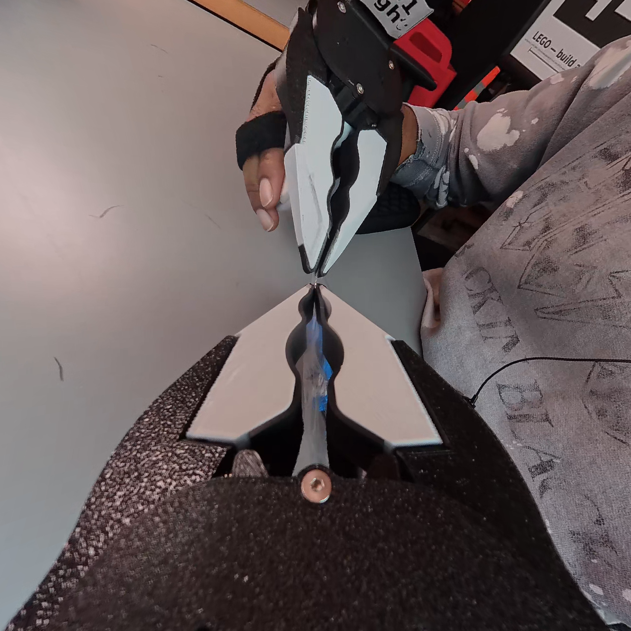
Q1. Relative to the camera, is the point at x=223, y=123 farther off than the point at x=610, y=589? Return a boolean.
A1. True

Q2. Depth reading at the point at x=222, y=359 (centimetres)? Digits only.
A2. 8.7

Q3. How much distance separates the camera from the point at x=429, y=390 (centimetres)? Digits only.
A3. 7.7

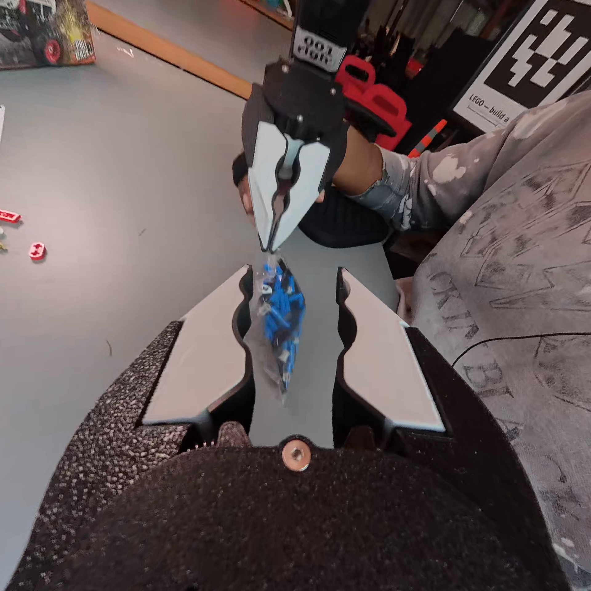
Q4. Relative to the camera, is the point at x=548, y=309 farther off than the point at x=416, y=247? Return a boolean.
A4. False

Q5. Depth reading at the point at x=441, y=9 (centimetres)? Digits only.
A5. 418.2

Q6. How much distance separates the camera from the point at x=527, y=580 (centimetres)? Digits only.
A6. 3.8

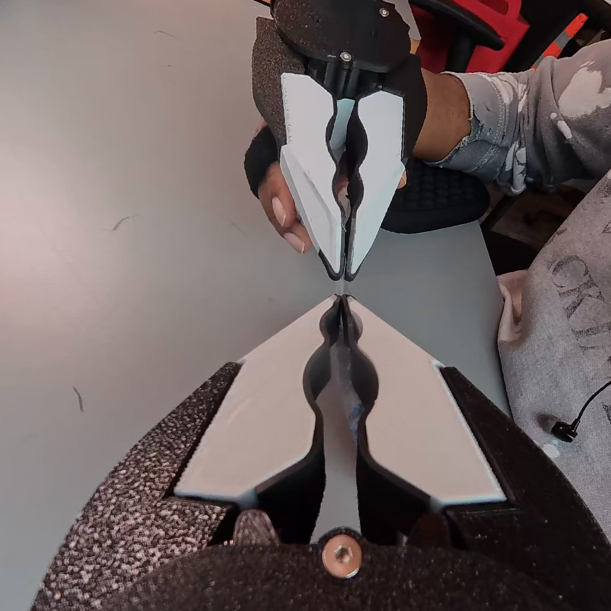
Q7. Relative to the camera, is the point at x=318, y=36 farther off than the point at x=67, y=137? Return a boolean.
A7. False

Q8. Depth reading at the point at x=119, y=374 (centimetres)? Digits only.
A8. 19.4

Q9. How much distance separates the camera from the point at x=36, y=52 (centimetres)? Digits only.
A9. 34.2

